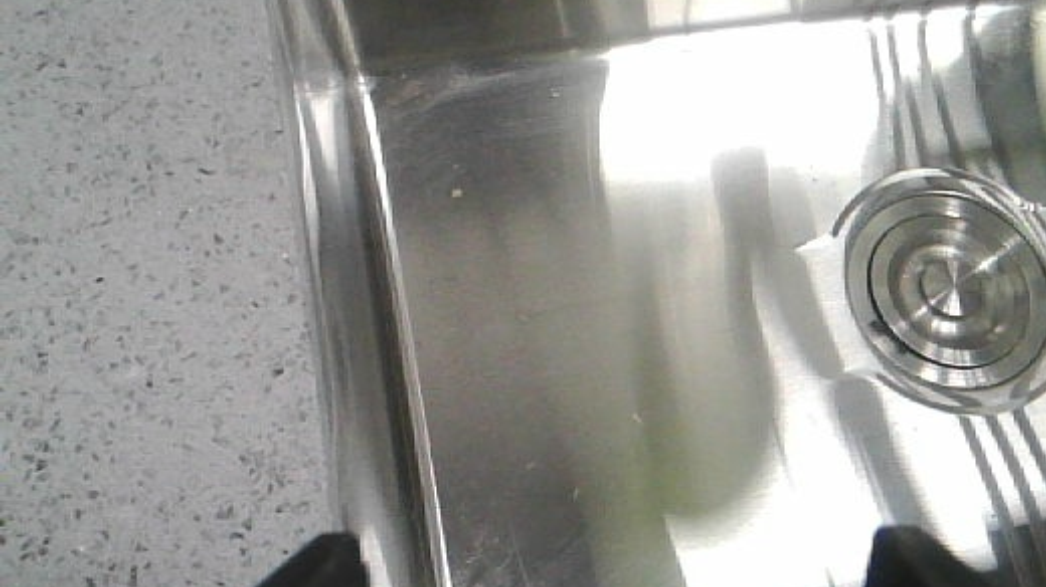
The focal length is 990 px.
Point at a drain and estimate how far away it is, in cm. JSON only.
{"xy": [954, 298], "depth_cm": 51.2}
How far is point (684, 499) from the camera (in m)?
0.456
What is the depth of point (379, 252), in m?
0.460
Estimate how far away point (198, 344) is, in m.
0.258
